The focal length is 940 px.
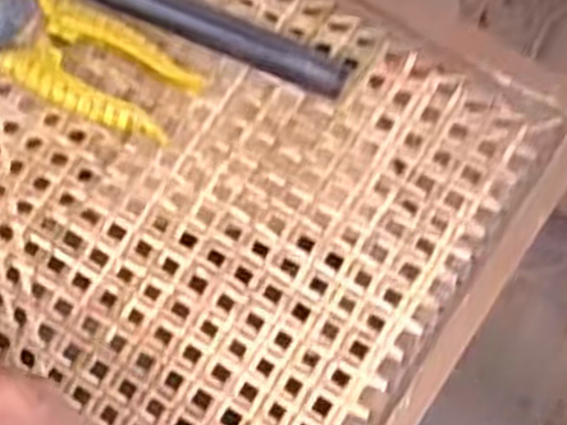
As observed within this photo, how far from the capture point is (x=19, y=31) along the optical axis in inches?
19.88

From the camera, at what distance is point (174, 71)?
50.3cm

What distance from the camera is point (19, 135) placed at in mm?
486

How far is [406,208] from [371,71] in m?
0.078

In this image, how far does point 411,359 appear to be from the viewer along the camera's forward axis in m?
0.487

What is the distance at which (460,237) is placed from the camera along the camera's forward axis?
51.5 centimetres

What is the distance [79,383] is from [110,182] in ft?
0.351

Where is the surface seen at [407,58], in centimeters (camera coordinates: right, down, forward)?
(6.1, -8.0, 54.5)

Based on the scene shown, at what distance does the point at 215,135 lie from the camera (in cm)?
50.7

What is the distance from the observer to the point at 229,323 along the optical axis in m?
0.476

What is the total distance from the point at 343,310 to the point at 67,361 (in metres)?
0.141

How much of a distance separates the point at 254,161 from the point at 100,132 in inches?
3.22

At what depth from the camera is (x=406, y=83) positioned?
1.776 feet

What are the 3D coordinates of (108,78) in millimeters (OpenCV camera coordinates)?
(-94, -72, 509)

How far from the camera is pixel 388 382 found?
48.2 centimetres

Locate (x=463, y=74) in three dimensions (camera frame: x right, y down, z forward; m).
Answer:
(0.089, -0.070, 0.548)

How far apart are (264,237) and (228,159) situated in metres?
0.046
